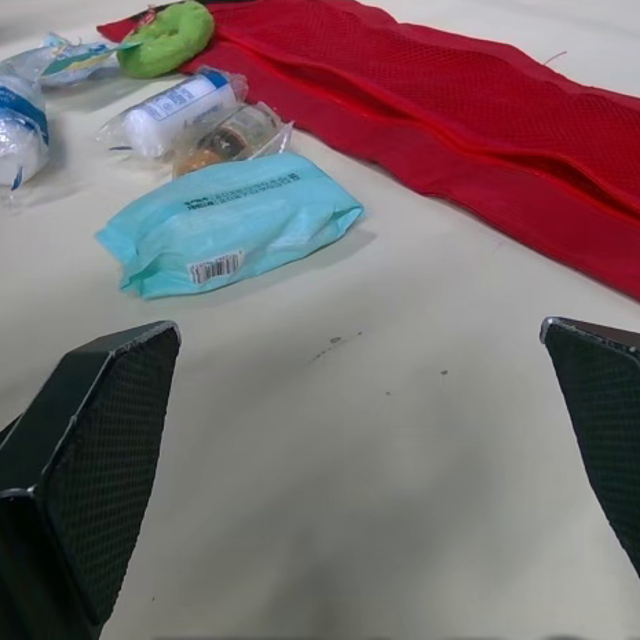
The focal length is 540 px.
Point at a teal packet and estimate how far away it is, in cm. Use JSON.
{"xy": [227, 223], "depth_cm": 20.2}
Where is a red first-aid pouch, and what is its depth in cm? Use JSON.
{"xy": [620, 185], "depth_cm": 24.6}
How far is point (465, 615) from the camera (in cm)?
12.1
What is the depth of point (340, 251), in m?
0.23
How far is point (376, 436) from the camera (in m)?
0.16
